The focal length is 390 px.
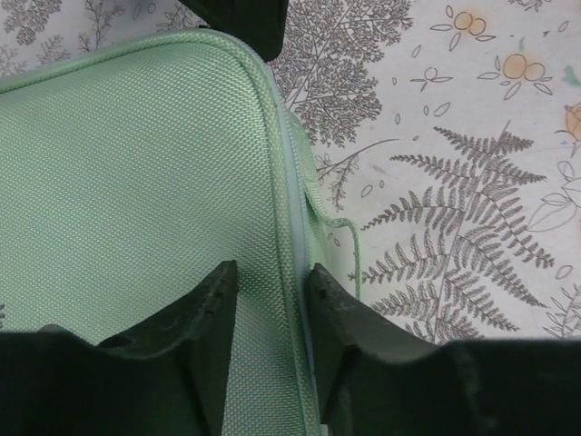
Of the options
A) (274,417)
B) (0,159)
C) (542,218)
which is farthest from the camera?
(542,218)

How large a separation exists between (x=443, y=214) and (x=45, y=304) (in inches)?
7.92

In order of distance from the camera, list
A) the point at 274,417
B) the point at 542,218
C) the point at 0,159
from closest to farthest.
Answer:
1. the point at 274,417
2. the point at 0,159
3. the point at 542,218

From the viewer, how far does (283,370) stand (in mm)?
138

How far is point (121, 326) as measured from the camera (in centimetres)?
15.6

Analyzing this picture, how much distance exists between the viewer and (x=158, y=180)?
5.91 inches

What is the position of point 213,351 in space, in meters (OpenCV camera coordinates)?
(-0.017, 0.030, 0.088)

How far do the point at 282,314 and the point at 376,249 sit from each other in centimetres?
10.3

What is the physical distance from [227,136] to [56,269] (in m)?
0.094

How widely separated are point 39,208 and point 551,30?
26.2 centimetres

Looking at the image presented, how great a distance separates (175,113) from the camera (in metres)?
0.148

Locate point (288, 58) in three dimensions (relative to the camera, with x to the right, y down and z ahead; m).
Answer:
(-0.002, -0.096, 0.235)

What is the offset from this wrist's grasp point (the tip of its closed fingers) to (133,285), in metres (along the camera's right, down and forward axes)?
(-0.055, 0.007, 0.005)

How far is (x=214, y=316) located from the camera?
93 mm

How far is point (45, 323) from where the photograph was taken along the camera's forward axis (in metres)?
0.164

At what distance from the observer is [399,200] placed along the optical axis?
0.222 metres

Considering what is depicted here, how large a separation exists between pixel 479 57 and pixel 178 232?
0.599ft

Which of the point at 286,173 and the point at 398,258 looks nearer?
the point at 286,173

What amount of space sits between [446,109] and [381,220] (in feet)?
0.229

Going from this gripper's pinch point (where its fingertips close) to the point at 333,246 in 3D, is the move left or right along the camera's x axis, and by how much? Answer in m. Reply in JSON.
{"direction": "right", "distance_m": 0.033}

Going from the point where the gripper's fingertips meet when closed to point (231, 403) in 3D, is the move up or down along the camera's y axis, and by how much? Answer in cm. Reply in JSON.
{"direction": "down", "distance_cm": 4.9}

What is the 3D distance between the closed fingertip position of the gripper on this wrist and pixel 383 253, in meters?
0.097

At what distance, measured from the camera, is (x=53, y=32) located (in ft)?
0.891

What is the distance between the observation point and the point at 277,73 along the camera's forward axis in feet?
0.775

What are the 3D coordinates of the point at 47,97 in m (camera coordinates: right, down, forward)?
(-0.102, -0.051, 0.160)

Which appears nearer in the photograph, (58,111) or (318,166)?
(58,111)
